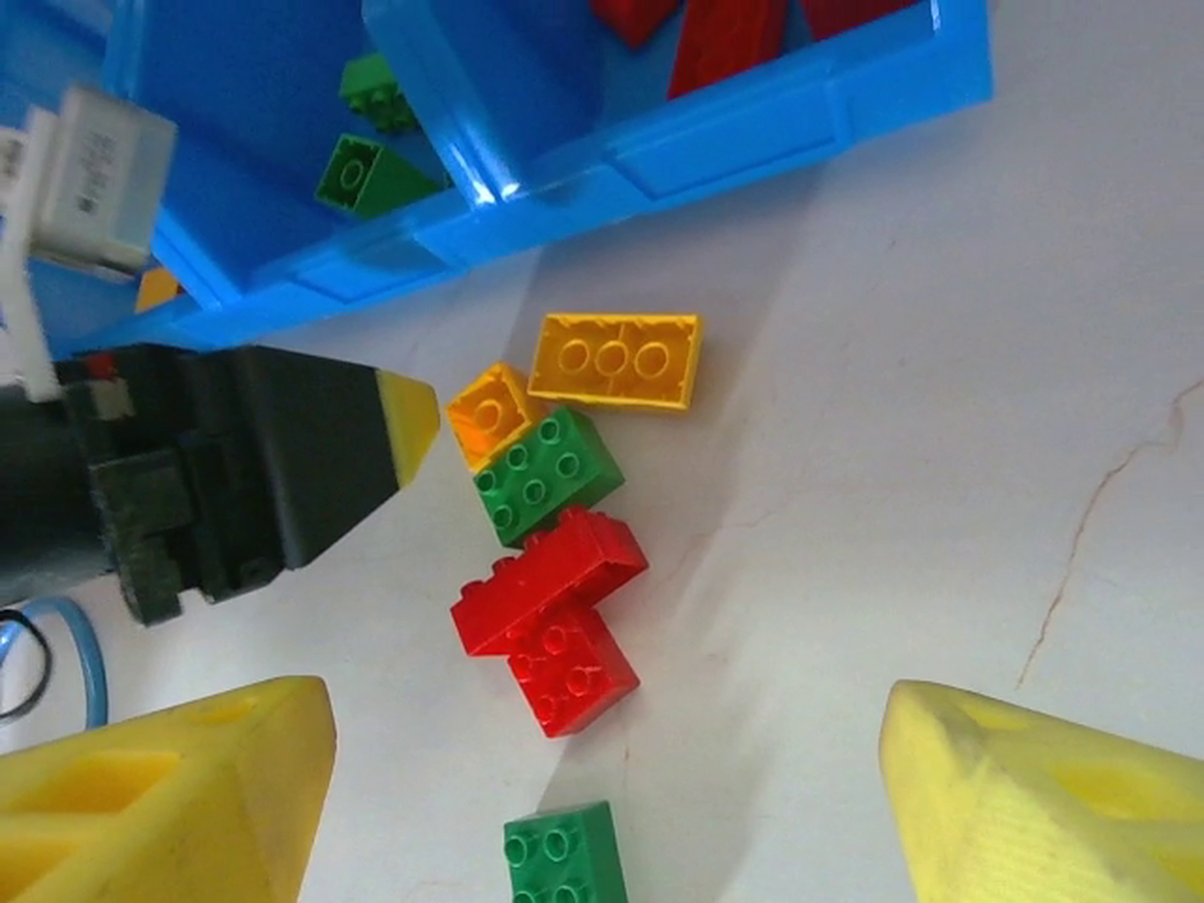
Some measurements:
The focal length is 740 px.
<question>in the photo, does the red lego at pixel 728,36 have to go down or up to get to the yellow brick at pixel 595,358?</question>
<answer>Down.</answer>
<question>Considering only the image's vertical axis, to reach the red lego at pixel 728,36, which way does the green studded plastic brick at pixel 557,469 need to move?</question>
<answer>Up.</answer>
